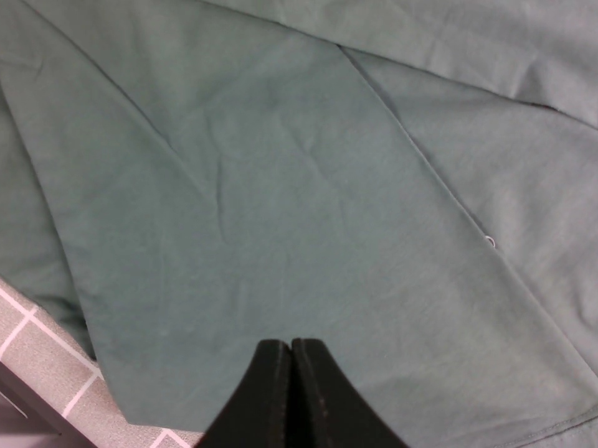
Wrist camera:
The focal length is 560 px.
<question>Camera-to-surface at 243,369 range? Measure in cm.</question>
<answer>approximately 29.8 cm</answer>
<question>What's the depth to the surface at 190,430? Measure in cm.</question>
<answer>approximately 30.0 cm</answer>
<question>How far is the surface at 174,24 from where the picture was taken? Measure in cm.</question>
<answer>approximately 30.2 cm</answer>
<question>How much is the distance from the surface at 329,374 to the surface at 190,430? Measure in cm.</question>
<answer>approximately 23.0 cm</answer>
